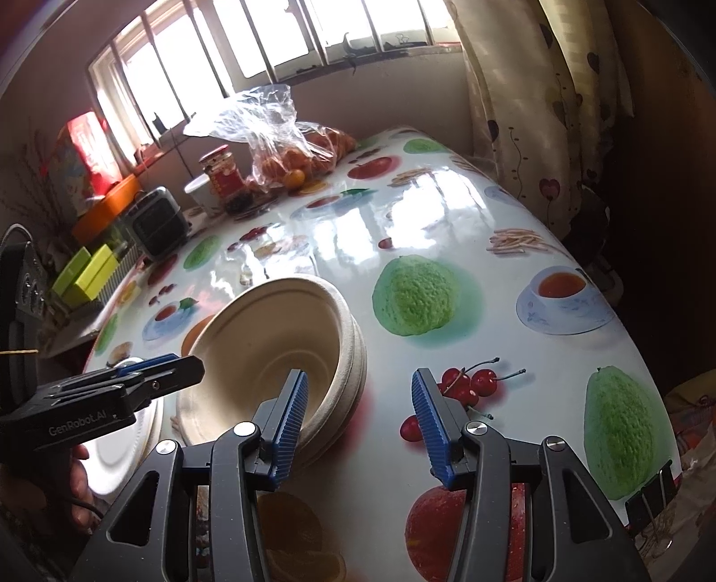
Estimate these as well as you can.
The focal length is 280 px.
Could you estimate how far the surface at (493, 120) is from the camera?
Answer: 14.7 inches
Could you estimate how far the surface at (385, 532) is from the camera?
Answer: 4.5 inches
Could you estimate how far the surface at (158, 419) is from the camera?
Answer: 7.5 inches
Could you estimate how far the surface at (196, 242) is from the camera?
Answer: 18.2 inches
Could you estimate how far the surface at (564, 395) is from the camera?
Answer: 5.1 inches
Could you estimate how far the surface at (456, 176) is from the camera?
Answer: 12.9 inches
